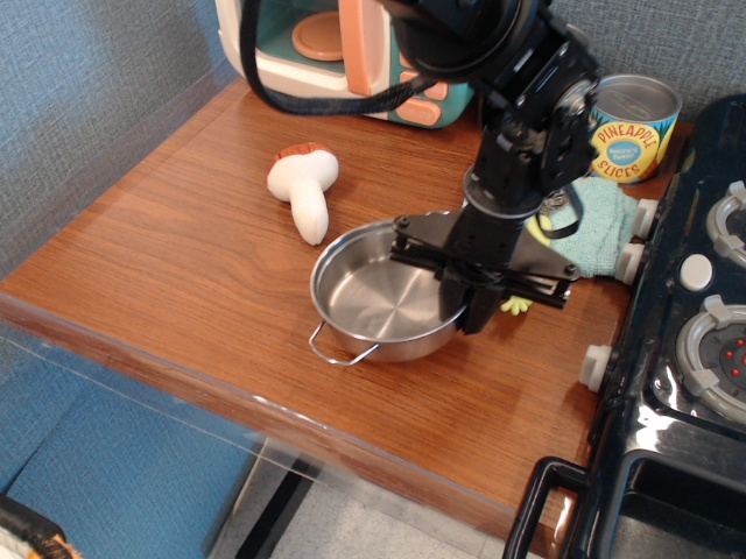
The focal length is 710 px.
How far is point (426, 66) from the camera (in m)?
0.23
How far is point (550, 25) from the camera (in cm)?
24.9
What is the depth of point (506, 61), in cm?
25.3
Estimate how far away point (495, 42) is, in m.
0.22
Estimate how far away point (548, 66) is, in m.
0.26
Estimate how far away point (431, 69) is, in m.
0.23
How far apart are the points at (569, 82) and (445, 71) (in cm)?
7.2
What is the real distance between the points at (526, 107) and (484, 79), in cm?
2.6
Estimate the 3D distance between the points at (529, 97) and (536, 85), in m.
0.005
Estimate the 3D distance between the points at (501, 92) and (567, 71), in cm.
2.8
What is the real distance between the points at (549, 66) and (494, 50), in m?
0.05
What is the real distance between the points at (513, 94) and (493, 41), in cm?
4.5
